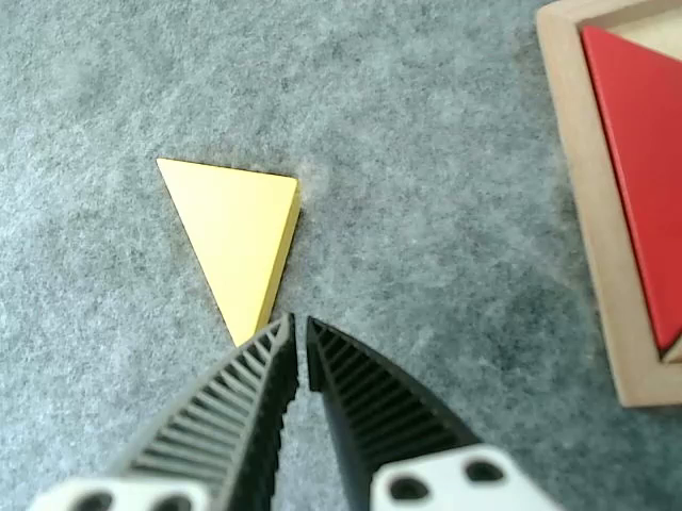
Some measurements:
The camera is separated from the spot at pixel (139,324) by 8 in.
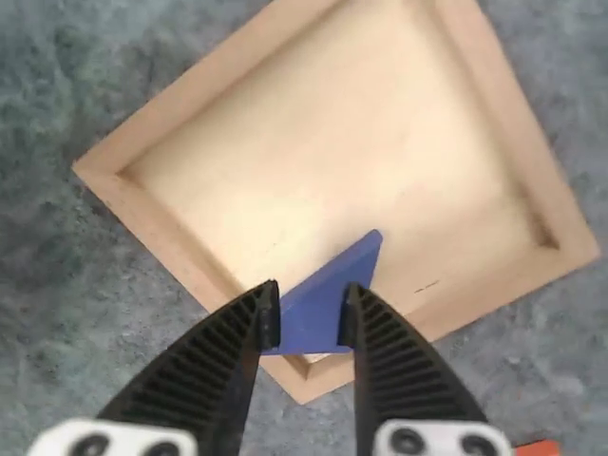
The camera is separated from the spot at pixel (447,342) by 7 in.
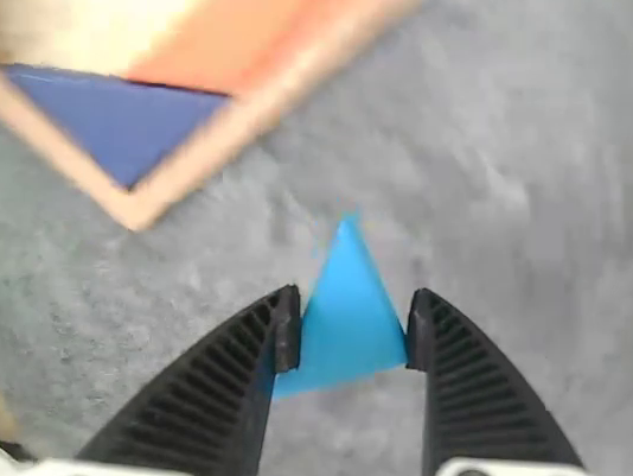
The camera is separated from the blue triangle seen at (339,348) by 5 in.
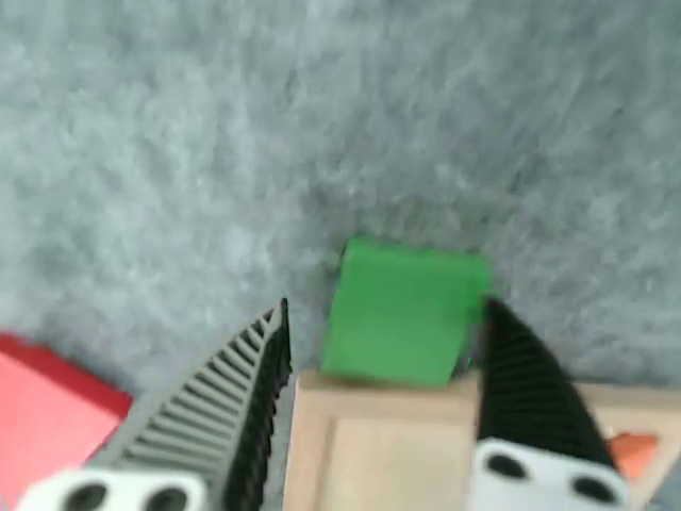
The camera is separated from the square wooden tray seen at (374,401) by 5 in.
